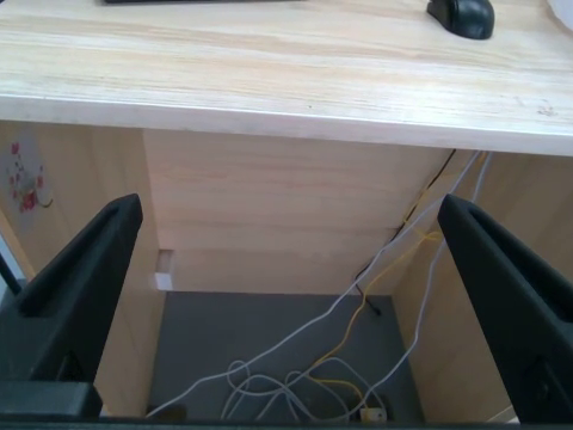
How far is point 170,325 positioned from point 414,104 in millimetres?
961

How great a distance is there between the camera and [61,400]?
62 millimetres

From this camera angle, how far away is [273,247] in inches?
42.06

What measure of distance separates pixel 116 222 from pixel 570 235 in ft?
2.48

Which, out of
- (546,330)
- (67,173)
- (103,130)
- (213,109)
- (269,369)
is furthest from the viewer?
(269,369)

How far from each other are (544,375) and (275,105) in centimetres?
25.0

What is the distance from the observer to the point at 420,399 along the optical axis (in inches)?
42.56

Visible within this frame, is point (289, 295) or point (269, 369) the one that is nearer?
point (269, 369)

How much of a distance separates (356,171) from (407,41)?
50.7cm

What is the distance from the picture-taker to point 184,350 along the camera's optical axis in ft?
3.45

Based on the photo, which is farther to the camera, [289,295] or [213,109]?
[289,295]

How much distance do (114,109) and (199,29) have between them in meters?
0.14

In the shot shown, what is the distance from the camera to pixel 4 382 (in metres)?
0.06

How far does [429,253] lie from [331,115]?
2.761 ft

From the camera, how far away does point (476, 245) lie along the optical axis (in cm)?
11.7

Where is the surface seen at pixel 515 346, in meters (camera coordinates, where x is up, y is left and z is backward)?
(-0.032, -0.054, -0.098)

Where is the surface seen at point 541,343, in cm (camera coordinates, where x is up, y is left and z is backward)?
(-2.8, -5.5, -8.9)

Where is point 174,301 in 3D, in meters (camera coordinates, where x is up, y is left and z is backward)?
(-0.252, 0.327, -1.129)

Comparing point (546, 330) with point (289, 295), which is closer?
point (546, 330)

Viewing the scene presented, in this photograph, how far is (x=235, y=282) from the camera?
117.2 cm

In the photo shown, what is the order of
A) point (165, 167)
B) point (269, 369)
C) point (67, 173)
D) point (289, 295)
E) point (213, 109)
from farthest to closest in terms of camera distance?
point (289, 295), point (269, 369), point (165, 167), point (67, 173), point (213, 109)

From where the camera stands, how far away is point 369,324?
46.59 inches

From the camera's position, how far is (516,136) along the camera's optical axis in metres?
0.33
